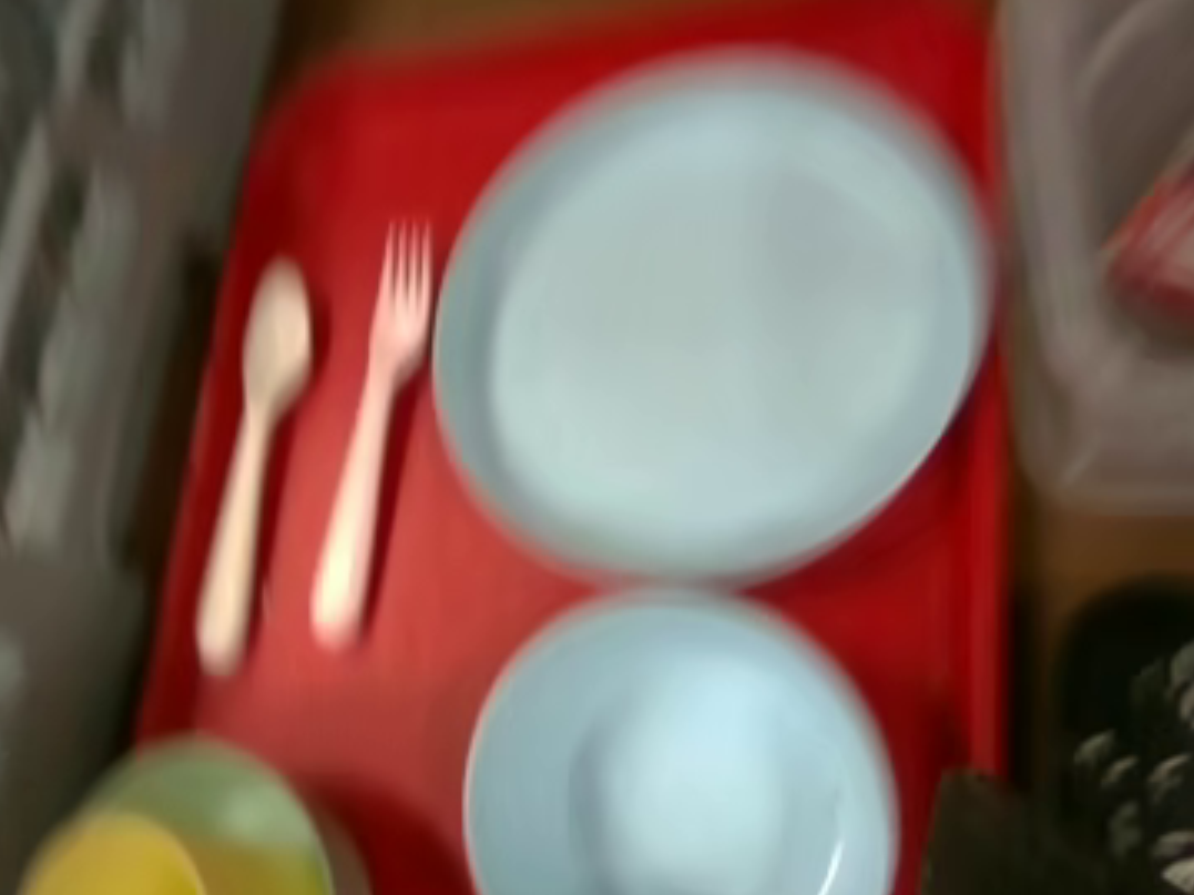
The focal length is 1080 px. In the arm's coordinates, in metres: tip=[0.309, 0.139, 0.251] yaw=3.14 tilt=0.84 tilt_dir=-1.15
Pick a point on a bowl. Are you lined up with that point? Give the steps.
Bowl: pixel (680, 800)
Going straight down, the gripper lands at: (818, 789)
Gap right in the picture ≈ -0.043 m
Gap up in the picture ≈ -0.003 m
Picture right, in the arm's axes = (cos(yaw), sin(yaw)) = (cos(3.14), sin(3.14)) = (-1.000, 0.002)
Picture up, in the arm's axes = (-sin(yaw), cos(yaw)) = (-0.002, -1.000)
Move = gap right · picture right + gap up · picture up = -0.043 · (-1.000, 0.002) + (-0.003) · (-0.002, -1.000) = (0.043, 0.003) m
Target = tip + move = (0.309, 0.139) + (0.043, 0.003) = (0.352, 0.142) m
Length of the move = √(0.043² + 0.003²) = 0.043 m
Lined up (within 0.02 m)? 0.043 ≥ 0.02, so no
